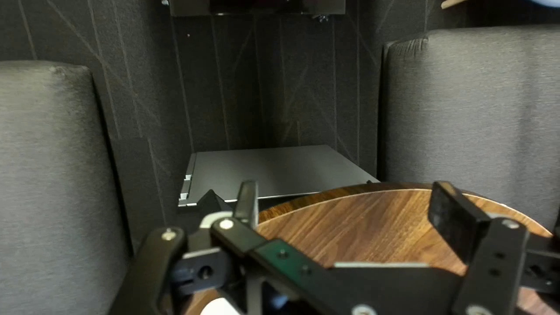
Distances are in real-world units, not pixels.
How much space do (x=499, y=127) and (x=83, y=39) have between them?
146.5 cm

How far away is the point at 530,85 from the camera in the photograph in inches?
42.00

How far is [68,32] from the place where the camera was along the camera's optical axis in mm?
1109

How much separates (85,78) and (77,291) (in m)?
0.682

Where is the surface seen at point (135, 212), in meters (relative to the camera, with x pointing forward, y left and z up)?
(1.331, 0.608, -0.223)

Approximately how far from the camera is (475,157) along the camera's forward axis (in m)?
1.108

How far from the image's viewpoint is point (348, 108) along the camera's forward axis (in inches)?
53.79

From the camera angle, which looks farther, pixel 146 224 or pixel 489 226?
pixel 146 224

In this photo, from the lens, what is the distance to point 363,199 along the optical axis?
337mm

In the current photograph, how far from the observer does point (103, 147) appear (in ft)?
3.620

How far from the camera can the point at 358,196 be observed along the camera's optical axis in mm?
335

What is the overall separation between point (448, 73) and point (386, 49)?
1.023ft

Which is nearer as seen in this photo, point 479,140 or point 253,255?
point 253,255

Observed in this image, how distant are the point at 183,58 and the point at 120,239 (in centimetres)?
70.4

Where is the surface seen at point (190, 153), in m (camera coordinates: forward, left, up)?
(1.304, 0.373, 0.020)

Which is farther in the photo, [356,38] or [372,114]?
[372,114]

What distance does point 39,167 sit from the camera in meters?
0.880

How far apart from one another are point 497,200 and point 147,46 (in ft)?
4.565

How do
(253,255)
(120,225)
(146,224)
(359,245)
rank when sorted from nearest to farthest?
1. (253,255)
2. (359,245)
3. (120,225)
4. (146,224)

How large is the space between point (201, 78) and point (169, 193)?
0.488 metres

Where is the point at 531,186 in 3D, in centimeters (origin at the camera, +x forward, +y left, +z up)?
(117.9, -91.5, -10.2)

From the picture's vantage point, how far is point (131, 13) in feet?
3.694

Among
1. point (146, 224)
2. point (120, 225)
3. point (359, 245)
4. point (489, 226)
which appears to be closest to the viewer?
point (489, 226)
